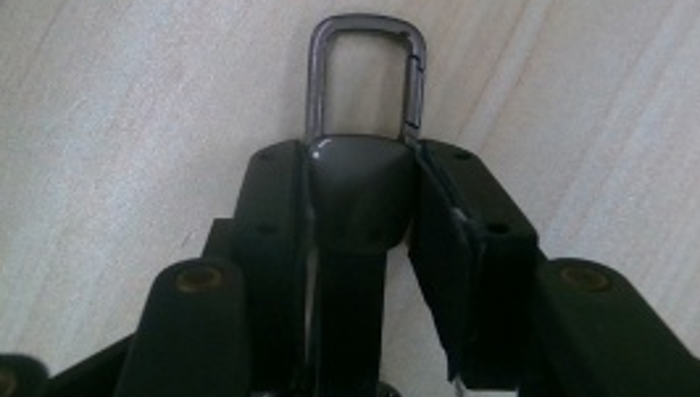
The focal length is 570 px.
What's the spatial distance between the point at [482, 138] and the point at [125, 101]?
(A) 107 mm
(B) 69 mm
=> B
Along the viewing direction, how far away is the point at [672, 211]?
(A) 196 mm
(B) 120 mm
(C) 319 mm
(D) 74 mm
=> B
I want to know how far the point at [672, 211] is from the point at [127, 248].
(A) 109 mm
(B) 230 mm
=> A
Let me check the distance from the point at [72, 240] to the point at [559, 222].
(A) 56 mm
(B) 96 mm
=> B
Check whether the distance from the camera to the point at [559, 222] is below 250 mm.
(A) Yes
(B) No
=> A
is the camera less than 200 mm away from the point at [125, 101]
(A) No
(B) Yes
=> B
